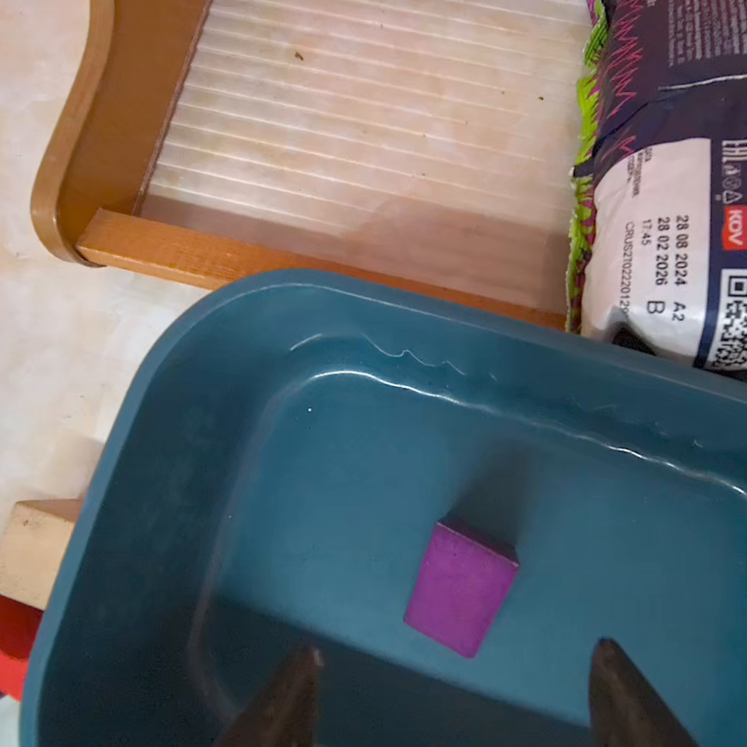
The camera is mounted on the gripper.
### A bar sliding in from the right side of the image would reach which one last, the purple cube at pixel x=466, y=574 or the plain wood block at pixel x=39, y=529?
The plain wood block.

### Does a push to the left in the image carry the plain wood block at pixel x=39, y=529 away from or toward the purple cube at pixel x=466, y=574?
Away from.

